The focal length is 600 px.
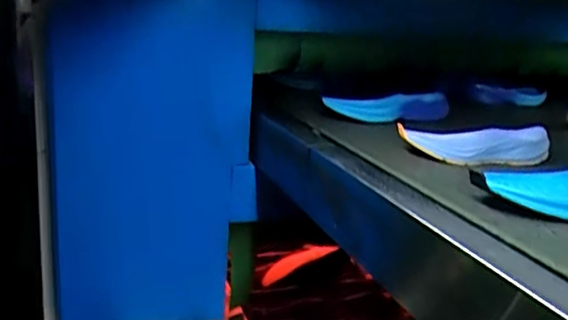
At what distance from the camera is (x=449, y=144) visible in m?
0.84

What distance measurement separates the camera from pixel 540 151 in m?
0.82

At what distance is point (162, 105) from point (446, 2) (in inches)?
29.23

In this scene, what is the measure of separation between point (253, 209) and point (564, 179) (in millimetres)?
591

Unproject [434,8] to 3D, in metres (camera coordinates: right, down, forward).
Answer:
(0.301, -0.303, 1.207)

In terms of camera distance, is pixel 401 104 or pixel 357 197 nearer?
pixel 357 197

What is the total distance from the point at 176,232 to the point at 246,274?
178mm

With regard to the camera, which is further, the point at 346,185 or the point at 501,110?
the point at 501,110

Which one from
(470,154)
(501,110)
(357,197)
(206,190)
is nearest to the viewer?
(357,197)

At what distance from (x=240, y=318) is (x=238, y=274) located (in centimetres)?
13.1

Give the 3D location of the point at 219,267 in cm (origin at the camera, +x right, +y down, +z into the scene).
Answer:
(-12.4, 20.6, 115.5)

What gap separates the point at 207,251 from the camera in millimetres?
1110

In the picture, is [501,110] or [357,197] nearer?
[357,197]

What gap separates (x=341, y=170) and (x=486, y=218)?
0.19 m

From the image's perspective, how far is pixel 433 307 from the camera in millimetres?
867

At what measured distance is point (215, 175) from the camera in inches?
37.26

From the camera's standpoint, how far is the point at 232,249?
1.12 m

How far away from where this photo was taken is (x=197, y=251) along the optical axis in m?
1.10

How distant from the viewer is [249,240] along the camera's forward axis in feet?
3.61

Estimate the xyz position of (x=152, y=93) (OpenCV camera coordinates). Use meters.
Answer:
(-0.145, -0.073, 0.663)

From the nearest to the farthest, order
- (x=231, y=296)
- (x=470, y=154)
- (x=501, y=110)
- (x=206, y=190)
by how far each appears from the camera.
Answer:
(x=470, y=154), (x=206, y=190), (x=231, y=296), (x=501, y=110)

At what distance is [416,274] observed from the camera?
82.6 cm

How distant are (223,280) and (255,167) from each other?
0.841 ft
